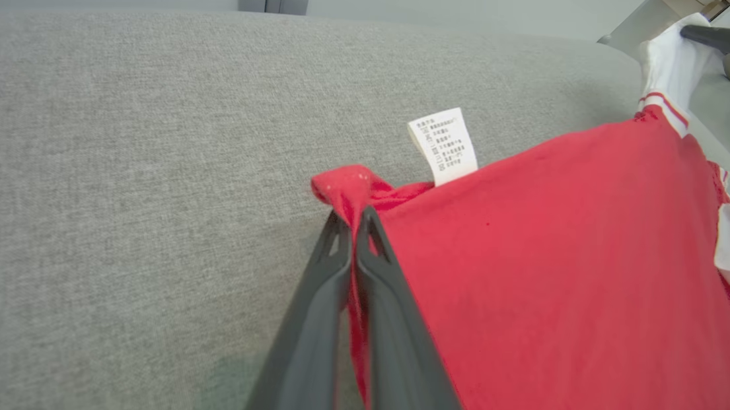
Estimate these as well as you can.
camera to the spot at pixel (37,379) distance pls
Answer in a sentence. Looking through the camera, the spot at pixel (37,379) is about 8.5 centimeters away.
Let me know the depth of the spot at pixel (477,117). Answer in a sentence. The spot at pixel (477,117) appears at a camera distance of 22.7 centimeters.
Distance of the spot at pixel (67,35) from the lens? Answer in a sentence. By my estimate, the spot at pixel (67,35) is 15.1 centimeters from the camera.
ok so the spot at pixel (409,171) and the spot at pixel (5,272), which one is further away from the camera in this shot
Answer in a sentence. Of the pair the spot at pixel (409,171) and the spot at pixel (5,272), the one farther out is the spot at pixel (409,171).
Depth to the spot at pixel (254,333), please. Answer in a sentence. The camera is separated from the spot at pixel (254,333) by 11.2 centimeters.
How far is the spot at pixel (44,251) from me, looking through this camera? Answer in a sentence. The estimated depth of the spot at pixel (44,251) from the camera is 10.0 centimeters.
